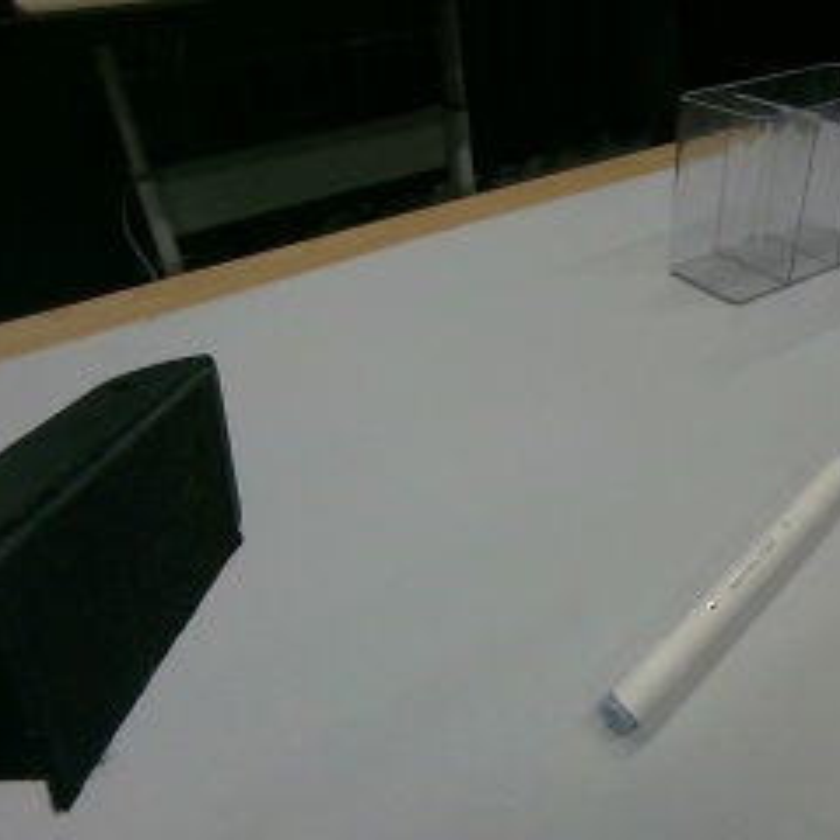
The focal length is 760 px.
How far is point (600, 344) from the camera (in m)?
0.395
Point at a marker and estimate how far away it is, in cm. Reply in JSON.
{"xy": [659, 673], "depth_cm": 21.9}
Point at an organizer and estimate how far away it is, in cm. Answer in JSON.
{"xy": [789, 141], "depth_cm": 37.9}
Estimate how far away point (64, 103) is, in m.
1.587
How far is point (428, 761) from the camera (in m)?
0.211
